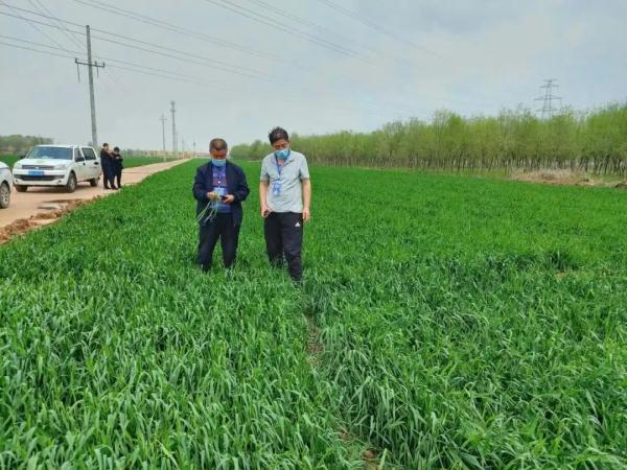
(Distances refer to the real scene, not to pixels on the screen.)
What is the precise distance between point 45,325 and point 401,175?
3021 cm

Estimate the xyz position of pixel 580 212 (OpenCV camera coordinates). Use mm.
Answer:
(7553, -636, 12000)

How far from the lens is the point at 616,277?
5656 mm

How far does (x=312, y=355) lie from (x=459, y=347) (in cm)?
120

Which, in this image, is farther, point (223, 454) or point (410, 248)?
point (410, 248)

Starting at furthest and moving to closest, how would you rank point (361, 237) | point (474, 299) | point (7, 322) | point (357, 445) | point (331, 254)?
1. point (361, 237)
2. point (331, 254)
3. point (474, 299)
4. point (7, 322)
5. point (357, 445)

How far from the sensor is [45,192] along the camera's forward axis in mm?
17375

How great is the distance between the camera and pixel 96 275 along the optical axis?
15.6 feet

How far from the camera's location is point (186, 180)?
2292cm

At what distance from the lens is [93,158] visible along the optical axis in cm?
1995

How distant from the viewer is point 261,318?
3855 mm

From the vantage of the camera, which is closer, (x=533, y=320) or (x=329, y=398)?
(x=329, y=398)

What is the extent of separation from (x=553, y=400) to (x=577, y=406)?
0.15 m

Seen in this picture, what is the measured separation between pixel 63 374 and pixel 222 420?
1205mm

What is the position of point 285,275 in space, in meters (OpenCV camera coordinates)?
(-0.35, 0.50, 5.31)

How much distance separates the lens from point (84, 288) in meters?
4.27

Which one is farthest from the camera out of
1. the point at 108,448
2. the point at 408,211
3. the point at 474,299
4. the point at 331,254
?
the point at 408,211

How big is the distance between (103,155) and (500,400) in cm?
1852

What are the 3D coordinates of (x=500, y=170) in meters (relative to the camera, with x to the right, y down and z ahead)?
(20.47, -7.05, 46.56)

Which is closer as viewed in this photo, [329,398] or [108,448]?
[108,448]

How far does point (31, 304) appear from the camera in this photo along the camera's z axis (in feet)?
12.2

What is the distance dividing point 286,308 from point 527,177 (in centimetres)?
3719

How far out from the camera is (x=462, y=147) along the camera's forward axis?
48.4 metres
